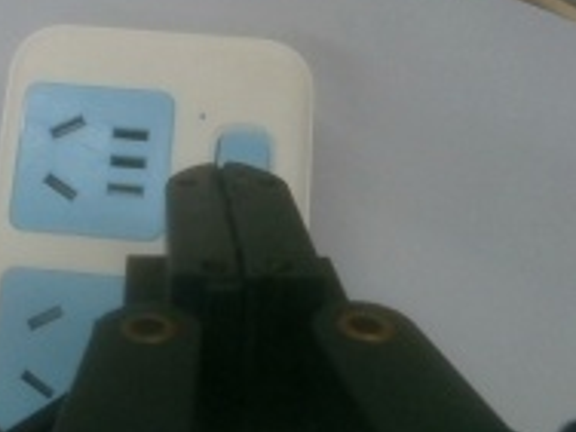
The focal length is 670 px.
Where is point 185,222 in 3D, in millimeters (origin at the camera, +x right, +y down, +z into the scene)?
(-15, 1, 95)

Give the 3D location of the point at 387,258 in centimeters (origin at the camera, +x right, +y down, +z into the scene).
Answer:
(2.5, 1.1, 18.3)

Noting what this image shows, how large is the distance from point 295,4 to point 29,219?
0.10 metres

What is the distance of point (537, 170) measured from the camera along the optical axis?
7.60 inches

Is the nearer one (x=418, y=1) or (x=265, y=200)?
(x=265, y=200)

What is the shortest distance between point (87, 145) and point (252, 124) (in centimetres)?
3.8

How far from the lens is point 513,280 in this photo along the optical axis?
7.39 inches

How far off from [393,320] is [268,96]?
8.5 cm

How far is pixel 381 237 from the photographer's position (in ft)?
0.60

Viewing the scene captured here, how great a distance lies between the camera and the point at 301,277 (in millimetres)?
84

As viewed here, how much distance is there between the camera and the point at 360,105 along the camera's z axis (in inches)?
7.36

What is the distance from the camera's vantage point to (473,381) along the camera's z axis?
0.598 feet

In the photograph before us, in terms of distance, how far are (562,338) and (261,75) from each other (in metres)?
0.10

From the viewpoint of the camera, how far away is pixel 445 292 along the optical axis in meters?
0.18

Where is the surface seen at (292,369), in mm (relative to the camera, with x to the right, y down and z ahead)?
(0, 19, 84)

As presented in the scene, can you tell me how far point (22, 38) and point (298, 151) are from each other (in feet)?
0.28

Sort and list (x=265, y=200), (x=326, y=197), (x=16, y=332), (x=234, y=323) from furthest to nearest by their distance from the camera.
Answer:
(x=326, y=197) → (x=16, y=332) → (x=265, y=200) → (x=234, y=323)

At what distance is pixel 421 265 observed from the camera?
184 millimetres

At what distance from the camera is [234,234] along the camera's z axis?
0.09 m

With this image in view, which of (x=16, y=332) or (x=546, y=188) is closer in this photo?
(x=16, y=332)

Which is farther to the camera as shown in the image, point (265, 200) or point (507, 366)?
point (507, 366)

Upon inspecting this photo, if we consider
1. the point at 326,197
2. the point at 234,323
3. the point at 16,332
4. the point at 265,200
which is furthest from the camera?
the point at 326,197

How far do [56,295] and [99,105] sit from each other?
0.04 meters
